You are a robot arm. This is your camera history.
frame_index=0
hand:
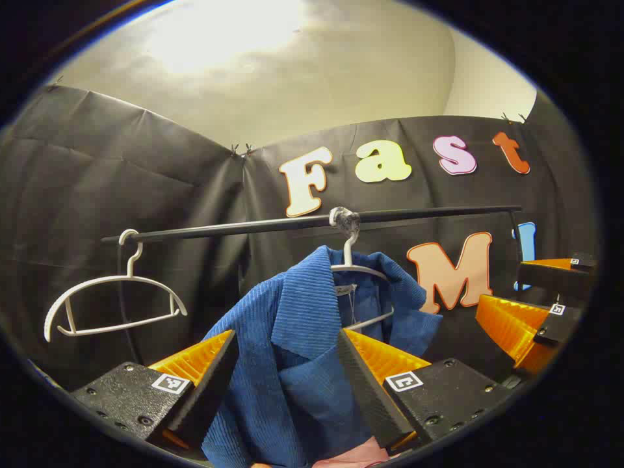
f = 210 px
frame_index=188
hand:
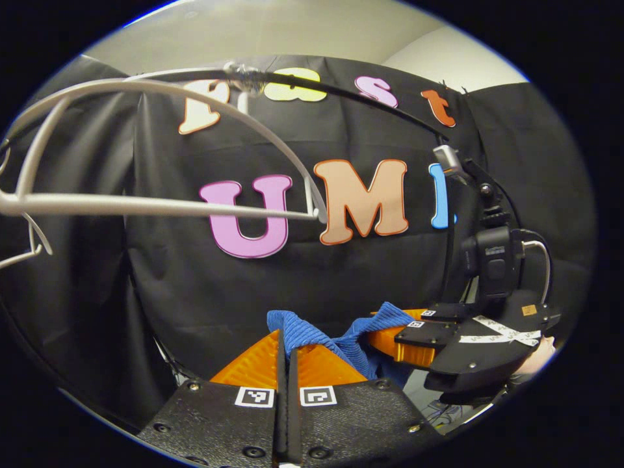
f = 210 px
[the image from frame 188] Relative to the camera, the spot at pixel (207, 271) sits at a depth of 63.6 cm.
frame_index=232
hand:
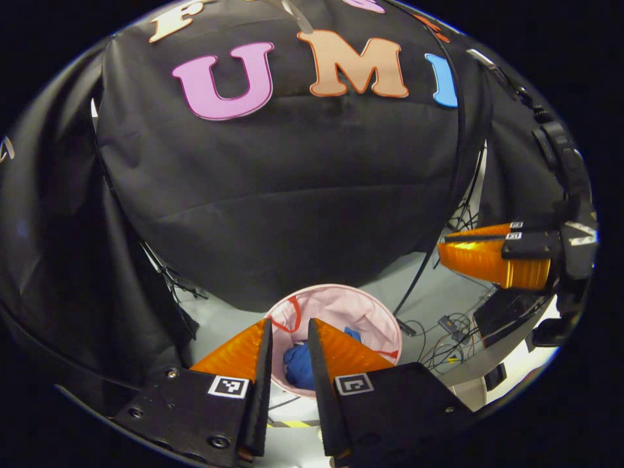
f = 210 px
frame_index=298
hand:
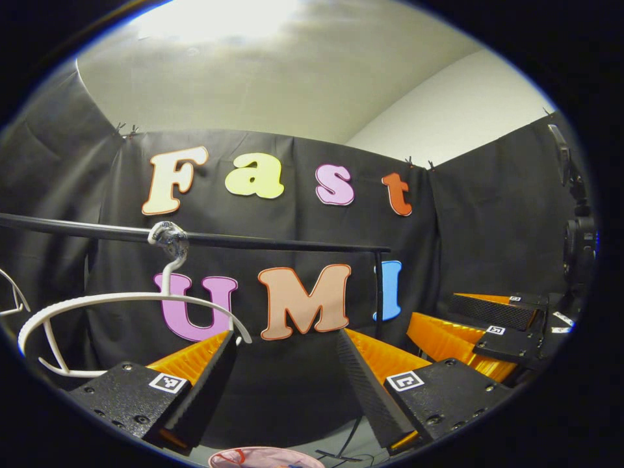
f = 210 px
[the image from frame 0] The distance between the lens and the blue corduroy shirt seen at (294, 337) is 16.0 cm.
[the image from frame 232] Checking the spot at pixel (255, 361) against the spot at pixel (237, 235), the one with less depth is the spot at pixel (255, 361).
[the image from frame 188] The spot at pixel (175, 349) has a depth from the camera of 63.8 cm.
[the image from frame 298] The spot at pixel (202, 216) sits 67.2 cm from the camera.
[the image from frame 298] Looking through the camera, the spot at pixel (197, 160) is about 73.5 cm away.
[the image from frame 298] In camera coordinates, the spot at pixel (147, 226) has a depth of 60.0 cm.
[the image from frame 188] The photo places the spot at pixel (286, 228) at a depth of 65.4 cm.
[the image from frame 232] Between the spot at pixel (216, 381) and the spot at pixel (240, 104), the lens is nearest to the spot at pixel (216, 381).
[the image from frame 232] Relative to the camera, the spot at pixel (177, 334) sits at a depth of 67.7 cm.
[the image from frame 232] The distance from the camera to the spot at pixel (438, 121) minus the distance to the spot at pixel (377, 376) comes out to 46.8 cm.
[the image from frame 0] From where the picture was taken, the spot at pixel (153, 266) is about 50.8 cm away.
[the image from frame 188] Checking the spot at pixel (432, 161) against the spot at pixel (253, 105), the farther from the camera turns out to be the spot at pixel (432, 161).
